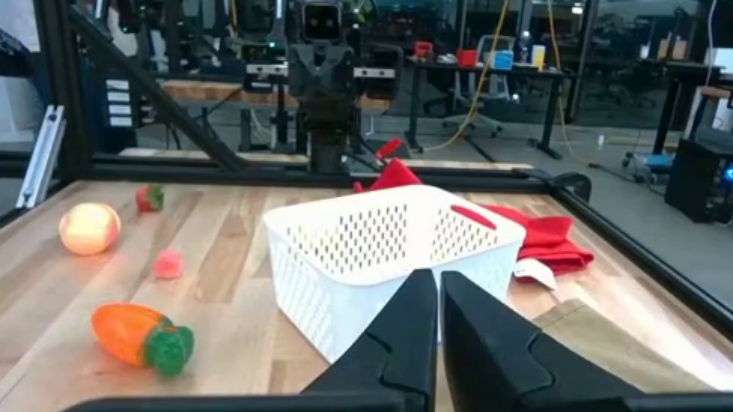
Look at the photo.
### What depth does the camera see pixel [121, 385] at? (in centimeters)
34.5 cm

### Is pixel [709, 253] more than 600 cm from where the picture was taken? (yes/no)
No

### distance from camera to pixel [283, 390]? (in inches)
13.6 in

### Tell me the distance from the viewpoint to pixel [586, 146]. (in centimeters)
439.6 cm

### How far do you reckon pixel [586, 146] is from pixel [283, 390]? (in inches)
181.6 in

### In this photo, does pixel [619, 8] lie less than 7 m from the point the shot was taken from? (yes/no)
Yes

